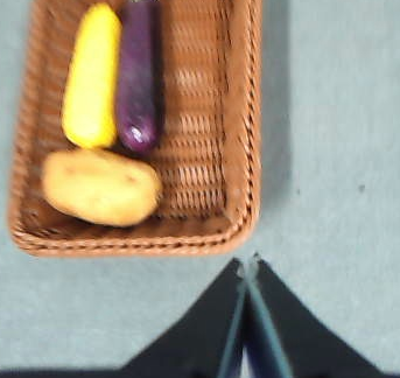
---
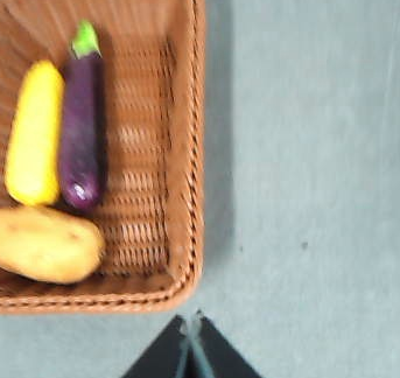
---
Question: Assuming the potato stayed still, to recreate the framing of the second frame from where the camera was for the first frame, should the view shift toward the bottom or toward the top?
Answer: Toward the top

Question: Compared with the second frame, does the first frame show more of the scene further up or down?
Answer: Down

